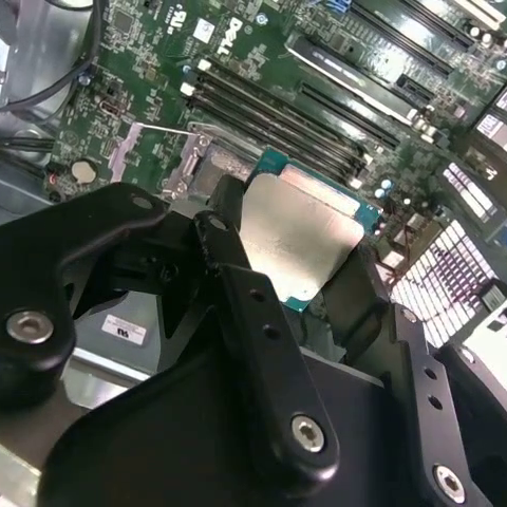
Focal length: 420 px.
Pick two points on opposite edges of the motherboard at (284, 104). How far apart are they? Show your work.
Physical size ≈ 32.3 cm
Endpoints: (71, 104), (488, 104)
Size in the image = 488 − 71 = 417 px
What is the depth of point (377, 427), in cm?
8.0
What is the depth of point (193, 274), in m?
0.104
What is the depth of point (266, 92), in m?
0.317
